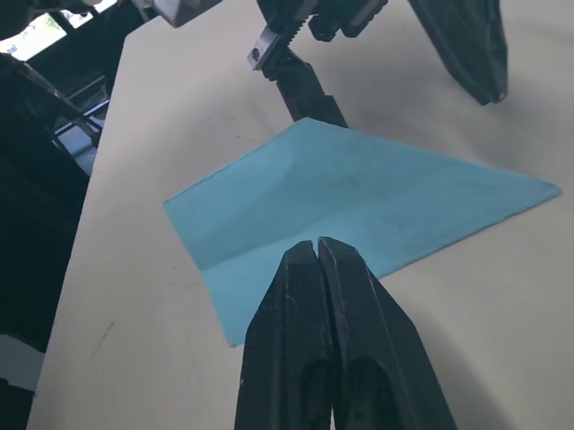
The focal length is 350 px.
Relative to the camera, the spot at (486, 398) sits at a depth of 105 mm.
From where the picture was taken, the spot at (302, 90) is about 176 mm away.
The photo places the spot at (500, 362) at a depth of 110 mm.
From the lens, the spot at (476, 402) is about 105 mm away.
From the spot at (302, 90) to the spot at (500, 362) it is 141 mm.
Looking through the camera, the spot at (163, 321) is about 172 mm away.
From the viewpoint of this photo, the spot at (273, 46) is 169 mm away.
